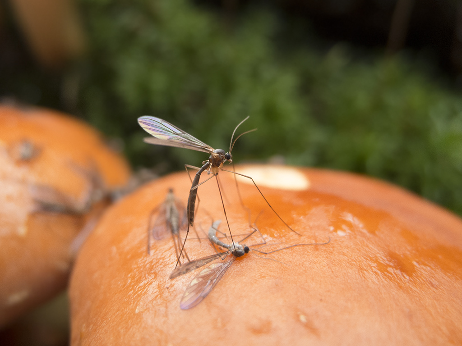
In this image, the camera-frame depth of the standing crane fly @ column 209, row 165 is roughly 3.5 centimetres.
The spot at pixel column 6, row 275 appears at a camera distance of 3.6 centimetres.
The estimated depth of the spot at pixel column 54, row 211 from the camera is 3.9 centimetres.
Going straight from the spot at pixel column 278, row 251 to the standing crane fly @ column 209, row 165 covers 0.9 centimetres.
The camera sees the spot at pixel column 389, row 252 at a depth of 3.1 centimetres.
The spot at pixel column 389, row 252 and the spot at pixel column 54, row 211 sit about 2.7 centimetres from each other.
